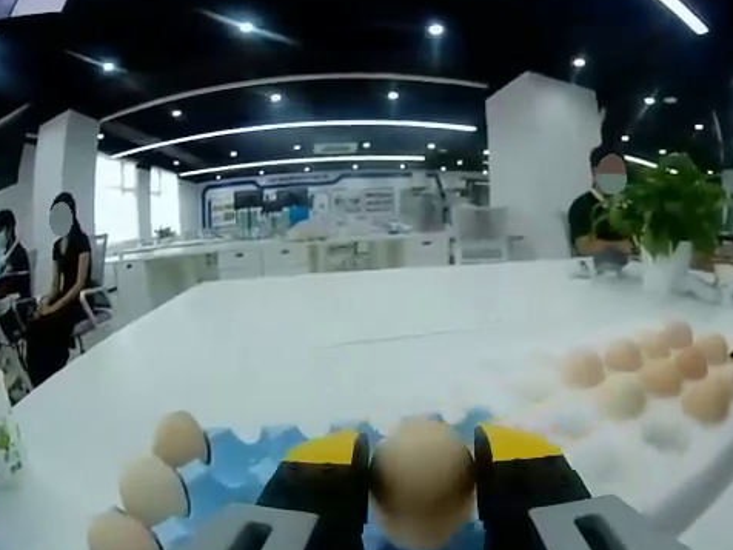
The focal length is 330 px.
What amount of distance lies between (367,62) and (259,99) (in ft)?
5.578

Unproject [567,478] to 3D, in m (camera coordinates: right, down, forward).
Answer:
(0.047, 0.051, 0.058)

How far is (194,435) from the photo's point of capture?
6.62 inches

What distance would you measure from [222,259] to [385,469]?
278.5cm

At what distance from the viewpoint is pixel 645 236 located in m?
0.523

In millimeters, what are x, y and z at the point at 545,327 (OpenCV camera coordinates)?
(263, 78, 427)

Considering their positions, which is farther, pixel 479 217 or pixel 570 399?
pixel 479 217

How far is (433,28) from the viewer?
7.016 feet

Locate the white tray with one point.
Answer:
(678, 435)

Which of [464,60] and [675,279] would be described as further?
[464,60]

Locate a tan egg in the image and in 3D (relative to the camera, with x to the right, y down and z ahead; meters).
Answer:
(422, 481), at (0.015, 0.063, 0.085)

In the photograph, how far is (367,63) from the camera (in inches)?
128.08

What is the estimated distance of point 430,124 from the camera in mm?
4659

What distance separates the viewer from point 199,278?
9.016 ft

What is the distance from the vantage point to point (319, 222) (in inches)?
111.10

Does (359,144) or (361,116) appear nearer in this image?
(361,116)

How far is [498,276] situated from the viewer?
83.6cm

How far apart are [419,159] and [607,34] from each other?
3.730 m

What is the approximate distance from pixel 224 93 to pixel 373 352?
4541mm

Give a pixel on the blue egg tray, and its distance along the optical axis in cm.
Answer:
(250,455), 17.7 cm

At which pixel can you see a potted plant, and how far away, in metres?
(666, 219), 0.462 metres
